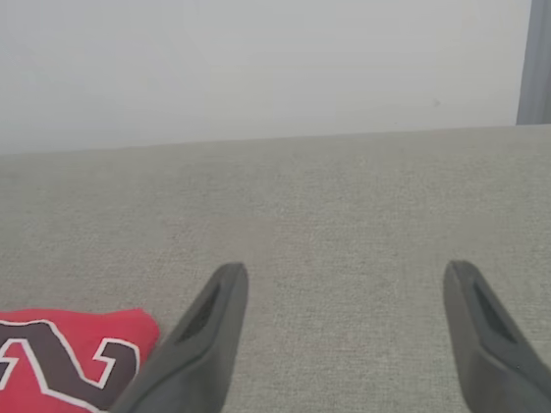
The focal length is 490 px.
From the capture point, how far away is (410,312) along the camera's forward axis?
0.265m

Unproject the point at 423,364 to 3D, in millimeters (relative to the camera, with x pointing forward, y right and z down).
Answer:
(239, 75, 80)

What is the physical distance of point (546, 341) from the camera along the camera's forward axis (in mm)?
237

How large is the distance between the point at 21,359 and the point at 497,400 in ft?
0.725

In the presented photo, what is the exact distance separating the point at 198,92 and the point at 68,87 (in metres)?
0.175

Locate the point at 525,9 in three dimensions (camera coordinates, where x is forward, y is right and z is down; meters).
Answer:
(0.540, 0.300, -0.237)

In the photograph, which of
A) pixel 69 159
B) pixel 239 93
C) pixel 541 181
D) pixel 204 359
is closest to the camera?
pixel 204 359

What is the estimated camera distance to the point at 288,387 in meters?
0.245

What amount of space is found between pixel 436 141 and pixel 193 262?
0.237m

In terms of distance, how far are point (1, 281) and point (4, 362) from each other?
13.6 cm

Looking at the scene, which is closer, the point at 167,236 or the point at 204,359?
the point at 204,359

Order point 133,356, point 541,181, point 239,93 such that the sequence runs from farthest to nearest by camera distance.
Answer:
point 239,93 > point 541,181 > point 133,356

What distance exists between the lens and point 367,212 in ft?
1.125

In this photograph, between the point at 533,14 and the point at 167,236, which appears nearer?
the point at 167,236

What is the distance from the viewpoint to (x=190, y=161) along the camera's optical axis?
0.455 m

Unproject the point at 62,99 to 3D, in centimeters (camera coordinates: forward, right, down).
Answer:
(68.4, -28.5, -14.5)

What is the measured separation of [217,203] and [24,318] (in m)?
0.161

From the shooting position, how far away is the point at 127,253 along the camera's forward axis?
13.81 inches

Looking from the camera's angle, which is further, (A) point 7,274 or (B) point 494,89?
(B) point 494,89

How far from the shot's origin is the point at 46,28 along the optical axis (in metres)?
0.630

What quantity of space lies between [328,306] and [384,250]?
0.058 m

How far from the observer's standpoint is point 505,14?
1.796 ft

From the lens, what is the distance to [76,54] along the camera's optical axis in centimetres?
64.4
